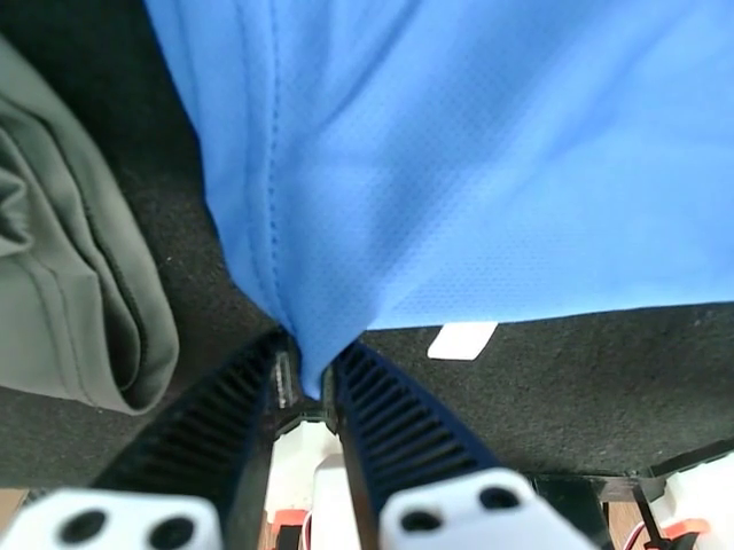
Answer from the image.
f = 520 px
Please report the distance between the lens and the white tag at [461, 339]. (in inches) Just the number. 7.1
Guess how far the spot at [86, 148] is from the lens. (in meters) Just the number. 0.130
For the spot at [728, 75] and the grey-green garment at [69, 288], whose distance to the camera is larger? grey-green garment at [69, 288]
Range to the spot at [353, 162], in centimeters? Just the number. 12.0
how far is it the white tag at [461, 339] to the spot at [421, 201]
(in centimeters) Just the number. 7.2
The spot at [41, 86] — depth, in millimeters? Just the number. 120
